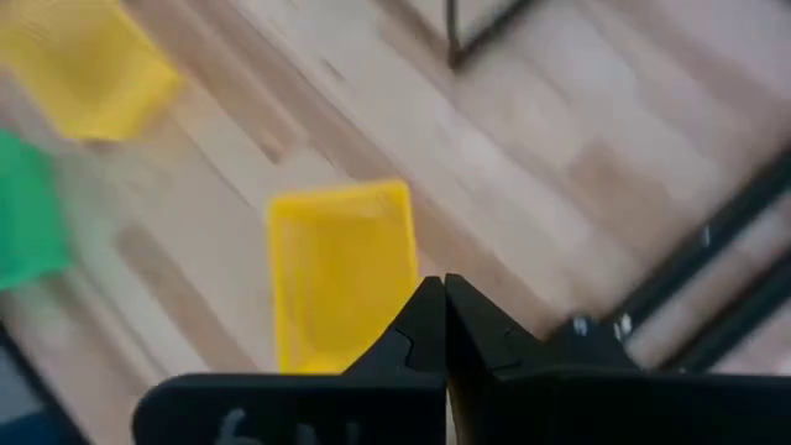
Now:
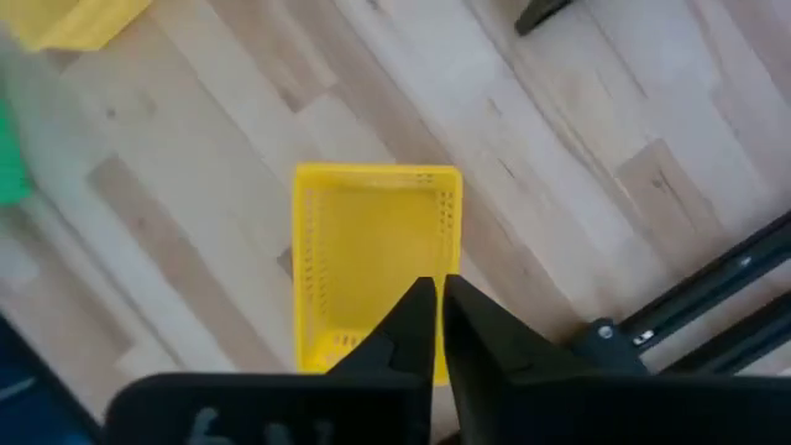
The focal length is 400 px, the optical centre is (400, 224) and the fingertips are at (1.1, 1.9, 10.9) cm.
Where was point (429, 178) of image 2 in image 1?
[386, 198]
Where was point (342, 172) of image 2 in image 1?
[312, 203]
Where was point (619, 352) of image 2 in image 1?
[600, 344]
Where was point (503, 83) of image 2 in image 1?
[449, 116]
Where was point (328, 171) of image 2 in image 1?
[299, 203]
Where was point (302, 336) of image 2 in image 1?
[285, 359]
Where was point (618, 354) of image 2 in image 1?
[599, 345]
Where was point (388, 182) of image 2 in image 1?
[352, 208]
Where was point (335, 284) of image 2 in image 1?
[318, 308]
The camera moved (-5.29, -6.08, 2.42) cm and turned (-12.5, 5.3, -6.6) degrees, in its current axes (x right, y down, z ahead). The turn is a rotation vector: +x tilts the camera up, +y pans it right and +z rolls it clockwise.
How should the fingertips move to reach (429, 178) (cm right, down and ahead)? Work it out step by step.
In image 1: (386, 198)
Lens distortion: small
With the camera's turn undone = (386, 198) rotated by (12.5, -5.3, 6.6) degrees = (356, 104)
Disparity in y = 104 − 178 = -74 px
Pixels from centre = 104 − 224 = -120 px
Depth = (focal length × move down − pixels from centre × move ahead) / disparity = (400 × (-6.08) − (-120) × 2.42) / (-74) = (-2432 − (-290.4)) / (-74) = -2141.6 / (-74) = 28.9 cm
Right of the camera = (x − centre x) × depth / focal length = (429 − 400) × 28.9 / 400 = 2.1 cm
Down from the camera = (y − centre y) × depth / focal length = (178 − 224) × 28.9 / 400 = -3.3 cm
Offset = (right, down, depth) − fingertips = (2.1, -3.3, 28.9) − (1.1, 1.9, 10.9) = (1.0, -5.2, 18.0) cm
Would closing now pinch that exact spot? no
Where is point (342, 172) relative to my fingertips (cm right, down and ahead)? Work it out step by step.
In image 1: (312, 203)
Lens distortion: small
With the camera's turn undone = (312, 203) rotated by (12.5, -5.3, 6.6) degrees = (276, 98)
Disparity in y = 98 − 172 = -74 px
Pixels from centre = 98 − 224 = -126 px
Depth = (focal length × move down − pixels from centre × move ahead) / disparity = (400 × (-6.08) − (-126) × 2.42) / (-74) = (-2432 − (-304.92)) / (-74) = -2127.08 / (-74) = 28.7 cm
Right of the camera = (x − centre x) × depth / focal length = (342 − 400) × 28.7 / 400 = -4.2 cm
Down from the camera = (y − centre y) × depth / focal length = (172 − 224) × 28.7 / 400 = -3.7 cm
Offset = (right, down, depth) − fingertips = (-4.2, -3.7, 28.7) − (1.1, 1.9, 10.9) = (-5.3, -5.6, 17.8) cm
Would closing now pinch that exact spot? no
